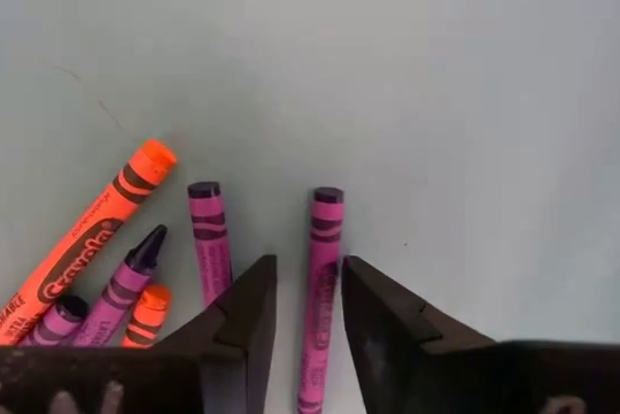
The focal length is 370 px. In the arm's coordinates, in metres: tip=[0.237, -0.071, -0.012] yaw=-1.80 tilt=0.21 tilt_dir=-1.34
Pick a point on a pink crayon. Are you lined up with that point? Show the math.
Pink crayon: pixel (320, 292)
Spot straight below the gripper: (302, 272)
Error right in the image ≈ 0.004 m
Error up in the image ≈ -0.005 m
Image right, in the arm's axes = (cos(yaw), sin(yaw)) = (cos(-1.80), sin(-1.80)) = (-0.227, -0.974)
Image up, in the arm's axes = (-sin(yaw), cos(yaw)) = (0.974, -0.227)
Move = error right × image right + error up × image up = 0.004 × (-0.227, -0.974) + (-0.005) × (0.974, -0.227) = (-0.006, -0.003) m
Target = tip + move = (0.237, -0.071) + (-0.006, -0.003) = (0.231, -0.074) m
Length of the move = √((-0.006)² + (-0.003)²) = 0.007 m
Lined up (within 0.02 m)? 0.007 < 0.02, so yes
